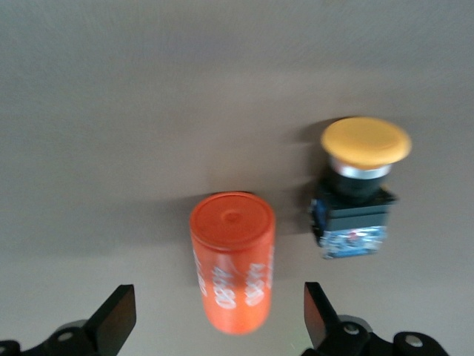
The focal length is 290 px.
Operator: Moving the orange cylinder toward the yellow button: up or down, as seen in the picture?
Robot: Up
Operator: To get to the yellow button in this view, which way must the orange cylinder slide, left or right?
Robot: Right
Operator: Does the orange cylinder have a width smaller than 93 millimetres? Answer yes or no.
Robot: Yes
